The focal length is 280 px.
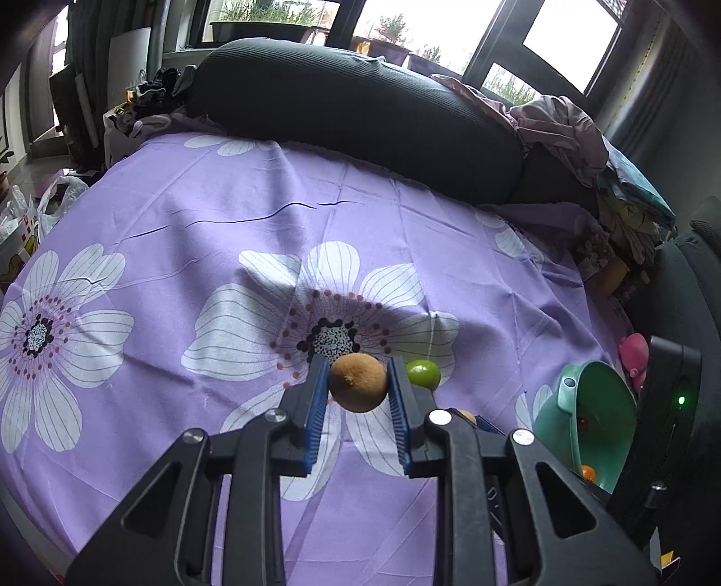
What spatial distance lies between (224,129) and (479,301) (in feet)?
1.81

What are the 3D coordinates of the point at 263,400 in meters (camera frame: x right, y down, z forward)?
(-0.073, 0.079, 0.188)

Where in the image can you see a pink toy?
[634,351]

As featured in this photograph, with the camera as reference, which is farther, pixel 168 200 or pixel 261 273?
pixel 168 200

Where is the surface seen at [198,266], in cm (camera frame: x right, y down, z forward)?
(-14.8, -2.6, 21.9)

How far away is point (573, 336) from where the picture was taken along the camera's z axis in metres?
0.35

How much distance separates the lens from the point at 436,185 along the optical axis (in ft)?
1.69

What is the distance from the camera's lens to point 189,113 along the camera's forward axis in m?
0.41

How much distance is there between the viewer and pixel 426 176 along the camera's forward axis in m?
0.51

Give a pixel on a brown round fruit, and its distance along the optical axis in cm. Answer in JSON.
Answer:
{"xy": [358, 381], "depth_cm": 10.5}

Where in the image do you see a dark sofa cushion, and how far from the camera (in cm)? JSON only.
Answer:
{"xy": [361, 113], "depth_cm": 44.0}

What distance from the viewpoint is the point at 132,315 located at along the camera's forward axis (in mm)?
183

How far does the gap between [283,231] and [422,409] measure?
0.833ft

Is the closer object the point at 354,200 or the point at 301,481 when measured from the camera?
the point at 301,481

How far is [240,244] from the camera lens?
10.12 inches

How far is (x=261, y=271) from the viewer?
0.23m

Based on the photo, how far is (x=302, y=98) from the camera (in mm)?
419

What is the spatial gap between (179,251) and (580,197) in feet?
2.64

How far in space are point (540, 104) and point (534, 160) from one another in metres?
0.15

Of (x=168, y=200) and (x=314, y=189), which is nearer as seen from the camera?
(x=168, y=200)
